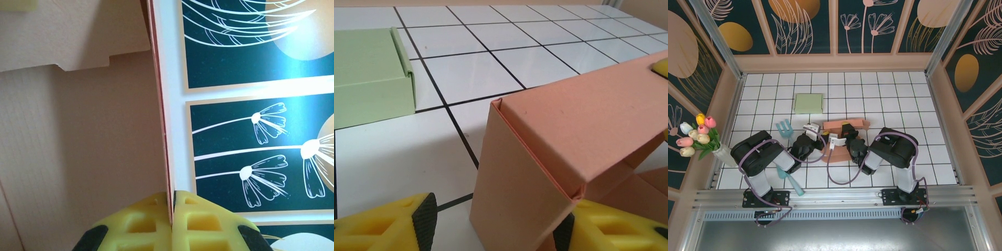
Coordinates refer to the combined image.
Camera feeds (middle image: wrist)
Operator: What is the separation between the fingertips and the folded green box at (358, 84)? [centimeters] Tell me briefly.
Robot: The distance separating the folded green box at (358, 84) from the fingertips is 14.3 cm.
